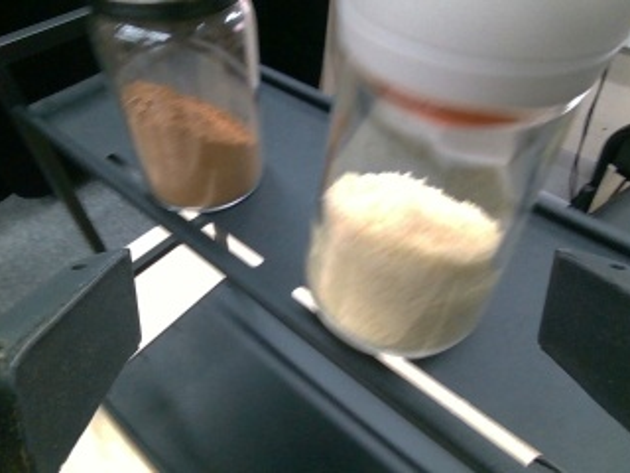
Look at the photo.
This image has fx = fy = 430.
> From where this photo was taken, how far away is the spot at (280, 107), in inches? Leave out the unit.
11.3
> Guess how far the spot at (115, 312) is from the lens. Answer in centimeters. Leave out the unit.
8.2
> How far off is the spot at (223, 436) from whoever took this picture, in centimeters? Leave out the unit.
41.5
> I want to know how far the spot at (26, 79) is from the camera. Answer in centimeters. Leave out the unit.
103.1
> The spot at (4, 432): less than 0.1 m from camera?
Yes
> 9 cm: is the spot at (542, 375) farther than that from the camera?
Yes
